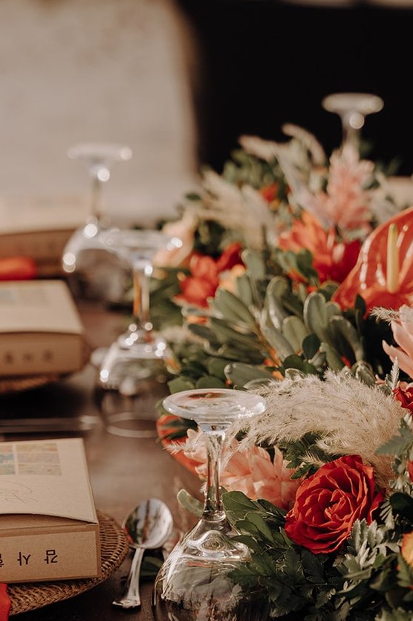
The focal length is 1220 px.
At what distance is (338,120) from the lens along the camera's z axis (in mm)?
6183

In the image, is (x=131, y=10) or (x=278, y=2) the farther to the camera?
(x=131, y=10)

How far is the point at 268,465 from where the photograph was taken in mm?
1074

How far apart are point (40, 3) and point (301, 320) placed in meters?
9.56

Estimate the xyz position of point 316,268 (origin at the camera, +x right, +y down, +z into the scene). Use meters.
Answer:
(0.14, -0.05, 1.50)

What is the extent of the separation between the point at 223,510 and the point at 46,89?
8391mm

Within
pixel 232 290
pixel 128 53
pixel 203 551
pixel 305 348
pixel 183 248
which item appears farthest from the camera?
pixel 128 53

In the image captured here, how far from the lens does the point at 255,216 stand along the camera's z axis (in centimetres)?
180

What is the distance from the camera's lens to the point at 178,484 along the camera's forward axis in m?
1.41

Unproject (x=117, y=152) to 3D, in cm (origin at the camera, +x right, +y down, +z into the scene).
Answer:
(-15, -27, 209)

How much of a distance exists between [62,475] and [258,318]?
15.3 inches

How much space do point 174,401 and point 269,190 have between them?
1156mm

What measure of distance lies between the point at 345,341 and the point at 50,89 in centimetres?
814

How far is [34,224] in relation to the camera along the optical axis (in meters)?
2.35

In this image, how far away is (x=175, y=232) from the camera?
204 cm

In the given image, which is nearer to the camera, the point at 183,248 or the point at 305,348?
the point at 305,348

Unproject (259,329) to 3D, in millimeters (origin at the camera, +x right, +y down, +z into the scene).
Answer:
(64, 23, 1459)

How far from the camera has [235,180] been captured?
217cm

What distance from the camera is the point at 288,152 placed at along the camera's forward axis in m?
1.93

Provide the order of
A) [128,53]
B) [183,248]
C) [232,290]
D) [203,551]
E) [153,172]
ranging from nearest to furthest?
[203,551] → [232,290] → [183,248] → [153,172] → [128,53]

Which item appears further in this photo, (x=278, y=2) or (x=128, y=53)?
(x=128, y=53)

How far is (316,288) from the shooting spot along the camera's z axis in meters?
1.47

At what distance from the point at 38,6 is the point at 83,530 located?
32.1 ft
